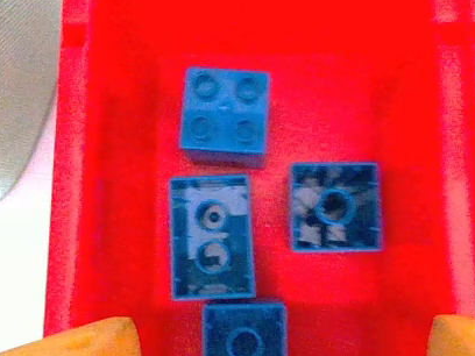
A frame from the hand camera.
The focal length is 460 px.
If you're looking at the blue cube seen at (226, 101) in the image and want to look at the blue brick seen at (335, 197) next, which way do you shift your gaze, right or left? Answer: right
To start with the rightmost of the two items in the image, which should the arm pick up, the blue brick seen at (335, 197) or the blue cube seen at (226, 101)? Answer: the blue brick
